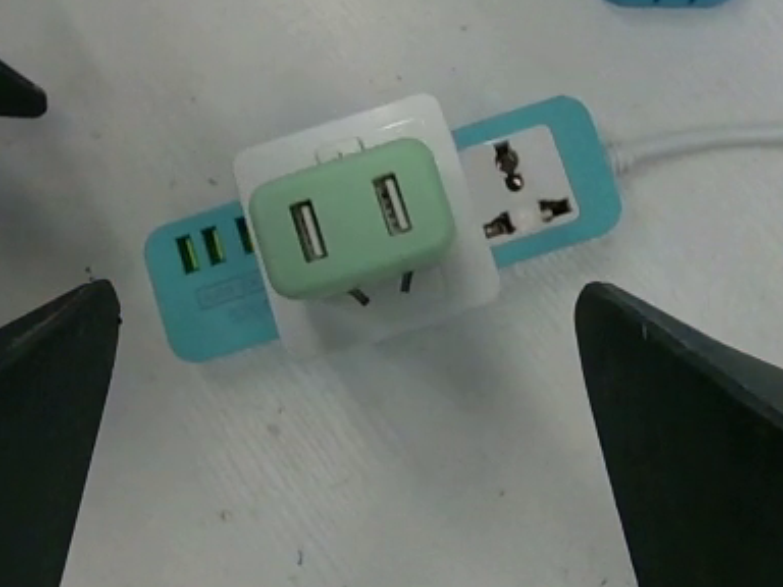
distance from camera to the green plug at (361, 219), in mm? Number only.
165
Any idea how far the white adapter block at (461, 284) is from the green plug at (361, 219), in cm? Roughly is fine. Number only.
7
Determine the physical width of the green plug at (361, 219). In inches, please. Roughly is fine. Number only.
1
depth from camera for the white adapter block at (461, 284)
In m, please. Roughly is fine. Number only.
0.22
